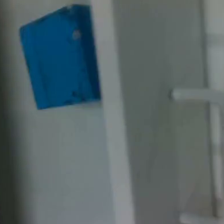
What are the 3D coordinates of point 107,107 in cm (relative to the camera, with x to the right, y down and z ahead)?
(-0.2, -0.2, 16.1)

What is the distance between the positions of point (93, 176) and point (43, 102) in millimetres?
86

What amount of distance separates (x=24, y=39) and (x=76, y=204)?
0.144 meters

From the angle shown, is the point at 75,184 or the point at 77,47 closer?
the point at 77,47

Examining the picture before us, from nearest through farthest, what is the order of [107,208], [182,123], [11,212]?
[182,123] < [107,208] < [11,212]

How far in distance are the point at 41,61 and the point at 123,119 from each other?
83 mm

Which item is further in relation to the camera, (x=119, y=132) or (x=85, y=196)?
(x=85, y=196)

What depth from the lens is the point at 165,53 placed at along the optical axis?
178 mm

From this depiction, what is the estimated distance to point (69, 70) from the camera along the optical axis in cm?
20.2

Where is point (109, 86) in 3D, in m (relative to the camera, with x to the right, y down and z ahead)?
(-0.001, -0.011, 0.159)

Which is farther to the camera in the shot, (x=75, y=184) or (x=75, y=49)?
(x=75, y=184)

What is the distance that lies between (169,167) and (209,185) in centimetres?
4.2

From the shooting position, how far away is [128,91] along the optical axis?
15.9 centimetres

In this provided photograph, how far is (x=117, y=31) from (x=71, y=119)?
135 mm

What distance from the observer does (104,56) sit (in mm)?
159

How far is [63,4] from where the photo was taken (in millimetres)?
278

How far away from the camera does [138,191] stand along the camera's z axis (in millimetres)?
163

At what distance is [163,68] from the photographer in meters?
0.176

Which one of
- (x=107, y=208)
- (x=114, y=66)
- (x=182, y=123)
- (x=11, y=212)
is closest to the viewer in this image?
(x=114, y=66)

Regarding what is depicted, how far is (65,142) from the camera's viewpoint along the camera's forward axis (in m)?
0.289

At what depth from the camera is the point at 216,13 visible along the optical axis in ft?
0.632

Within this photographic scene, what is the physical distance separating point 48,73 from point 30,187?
149 millimetres

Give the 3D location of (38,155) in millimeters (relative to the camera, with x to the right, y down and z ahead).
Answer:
(-64, 38, 310)
